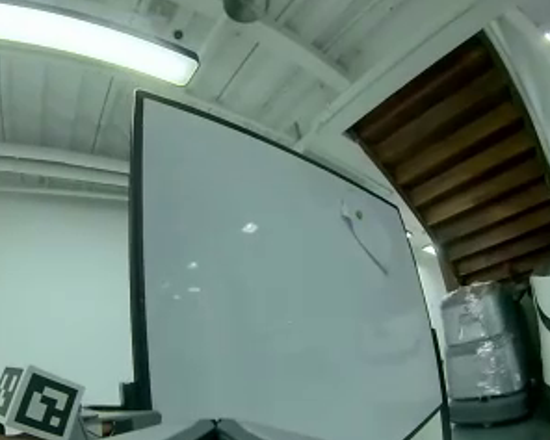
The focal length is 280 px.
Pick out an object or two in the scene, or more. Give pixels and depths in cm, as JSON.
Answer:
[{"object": "whiteboard", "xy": [270, 312], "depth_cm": 54.3}]

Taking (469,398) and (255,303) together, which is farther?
(469,398)

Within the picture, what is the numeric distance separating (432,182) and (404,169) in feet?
0.993

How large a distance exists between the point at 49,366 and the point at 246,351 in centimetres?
176.2

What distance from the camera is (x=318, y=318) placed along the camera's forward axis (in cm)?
64.3

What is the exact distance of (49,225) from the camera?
1.761m

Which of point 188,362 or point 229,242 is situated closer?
point 188,362

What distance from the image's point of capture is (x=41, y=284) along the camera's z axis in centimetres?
151.6

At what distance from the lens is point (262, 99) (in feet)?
6.906

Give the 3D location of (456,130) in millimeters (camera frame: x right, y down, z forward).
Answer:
(1462, -757, 2193)

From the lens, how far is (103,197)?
2.072 meters

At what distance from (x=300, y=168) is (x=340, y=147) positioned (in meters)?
1.610

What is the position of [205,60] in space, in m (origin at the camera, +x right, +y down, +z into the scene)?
(-0.400, -1.033, 1.709)

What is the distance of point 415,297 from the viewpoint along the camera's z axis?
1145 millimetres

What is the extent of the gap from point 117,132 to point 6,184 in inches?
38.96

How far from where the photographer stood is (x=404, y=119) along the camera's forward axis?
2225 millimetres

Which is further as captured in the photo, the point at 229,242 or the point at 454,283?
the point at 454,283

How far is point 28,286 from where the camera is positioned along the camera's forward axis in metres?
1.449
